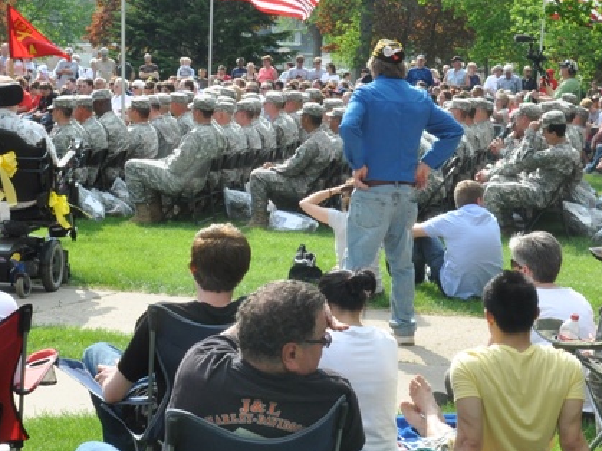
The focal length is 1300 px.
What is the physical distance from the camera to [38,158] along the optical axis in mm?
11648

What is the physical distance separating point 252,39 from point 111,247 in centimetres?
2832

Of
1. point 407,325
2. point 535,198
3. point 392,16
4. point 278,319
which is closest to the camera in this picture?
point 278,319

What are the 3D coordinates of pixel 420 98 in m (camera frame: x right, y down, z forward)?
(0.91, -0.98, 10.16)

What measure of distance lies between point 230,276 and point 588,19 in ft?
79.2

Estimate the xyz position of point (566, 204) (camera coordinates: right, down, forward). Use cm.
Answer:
(318, -25, 1600)

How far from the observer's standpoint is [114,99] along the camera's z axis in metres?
23.2

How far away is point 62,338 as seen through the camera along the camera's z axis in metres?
9.65

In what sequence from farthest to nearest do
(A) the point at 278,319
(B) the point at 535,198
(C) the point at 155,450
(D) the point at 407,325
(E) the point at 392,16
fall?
(E) the point at 392,16 → (B) the point at 535,198 → (D) the point at 407,325 → (C) the point at 155,450 → (A) the point at 278,319

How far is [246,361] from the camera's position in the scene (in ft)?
16.3

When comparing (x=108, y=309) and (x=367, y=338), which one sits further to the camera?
(x=108, y=309)

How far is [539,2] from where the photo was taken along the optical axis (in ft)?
116

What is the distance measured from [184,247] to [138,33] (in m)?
28.4

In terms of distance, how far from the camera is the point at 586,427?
8.10 m

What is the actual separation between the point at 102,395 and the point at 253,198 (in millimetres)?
10097

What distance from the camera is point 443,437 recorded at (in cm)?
707

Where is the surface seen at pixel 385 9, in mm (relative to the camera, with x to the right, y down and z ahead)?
(3746, -9645, 58761)

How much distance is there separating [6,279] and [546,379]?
6576mm

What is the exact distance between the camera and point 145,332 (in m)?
6.05

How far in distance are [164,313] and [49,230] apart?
629 centimetres

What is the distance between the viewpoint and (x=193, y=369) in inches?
198

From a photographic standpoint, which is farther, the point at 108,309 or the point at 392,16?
the point at 392,16

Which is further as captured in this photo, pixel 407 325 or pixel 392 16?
pixel 392 16
